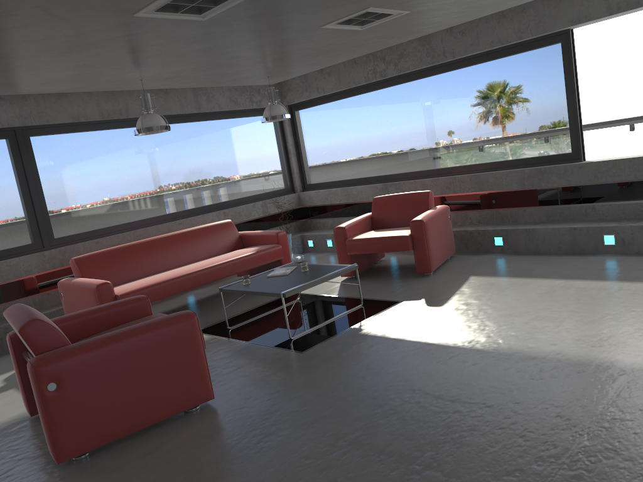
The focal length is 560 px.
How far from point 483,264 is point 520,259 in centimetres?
41

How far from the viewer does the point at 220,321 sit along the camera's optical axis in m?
5.92

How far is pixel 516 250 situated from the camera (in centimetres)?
671

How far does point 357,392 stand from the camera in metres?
3.62

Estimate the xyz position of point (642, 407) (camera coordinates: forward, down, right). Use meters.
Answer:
(2.88, 0.86, 1.66)

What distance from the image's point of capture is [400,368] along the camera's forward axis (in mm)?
3901

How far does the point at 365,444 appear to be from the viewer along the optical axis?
9.76 feet

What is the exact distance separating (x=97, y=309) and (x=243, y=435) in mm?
1745

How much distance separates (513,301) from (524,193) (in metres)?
2.40

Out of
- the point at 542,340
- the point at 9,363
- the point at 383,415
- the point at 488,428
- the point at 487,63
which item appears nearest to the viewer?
the point at 488,428

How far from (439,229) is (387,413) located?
11.9 feet

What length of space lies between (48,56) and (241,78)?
2952mm

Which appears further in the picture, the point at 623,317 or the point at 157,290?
the point at 157,290

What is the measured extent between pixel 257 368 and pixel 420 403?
59.0 inches

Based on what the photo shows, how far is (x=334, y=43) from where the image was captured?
5731mm

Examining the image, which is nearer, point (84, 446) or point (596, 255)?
point (84, 446)

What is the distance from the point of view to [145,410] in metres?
3.52

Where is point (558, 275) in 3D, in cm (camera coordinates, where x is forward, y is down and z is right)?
(548, 34, 233)

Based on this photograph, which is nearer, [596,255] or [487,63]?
[596,255]

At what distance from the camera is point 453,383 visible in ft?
11.6

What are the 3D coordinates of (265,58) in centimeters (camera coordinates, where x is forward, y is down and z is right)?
(591, -194, -60)

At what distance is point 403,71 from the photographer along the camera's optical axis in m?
7.67

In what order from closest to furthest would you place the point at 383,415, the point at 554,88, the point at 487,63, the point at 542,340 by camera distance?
the point at 383,415 → the point at 542,340 → the point at 554,88 → the point at 487,63
